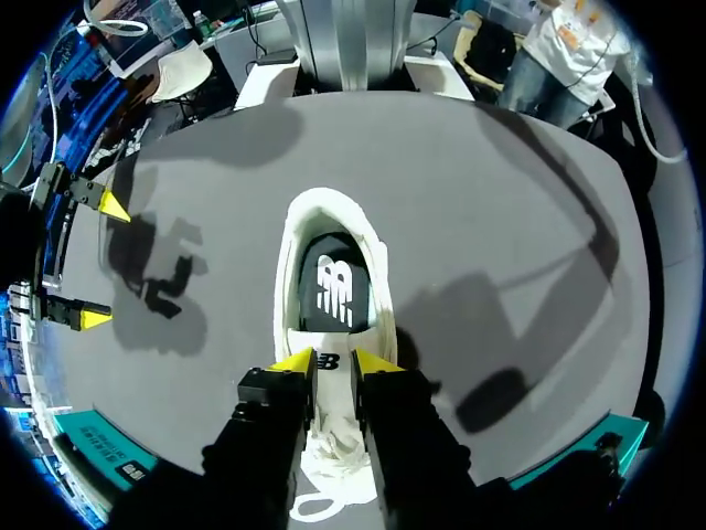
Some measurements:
### Next: the spot at [488, 406] or the spot at [324, 69], which is closer to the camera?
The spot at [488, 406]

### Need depth of the spot at [177, 145] from the camera. Measure in centimetres.
~30.9 cm

### Estimate the distance that separates the spot at [493, 281] and the spot at [275, 154]. Measure in centimetres.
~31.6 cm

### Say the depth of the spot at [444, 354]. Measure in centimetres.
~21.4 cm

### From the camera, how far is the spot at [275, 154] in centimetres?
~28.0 cm

### What depth would a depth sensor at the camera report for the spot at [493, 281] in centimetres?
~22.6 cm

### Estimate how far the spot at [324, 69] lies from the spot at [177, 145] in the physical scene. Measure in centimetres.
~47.6 cm

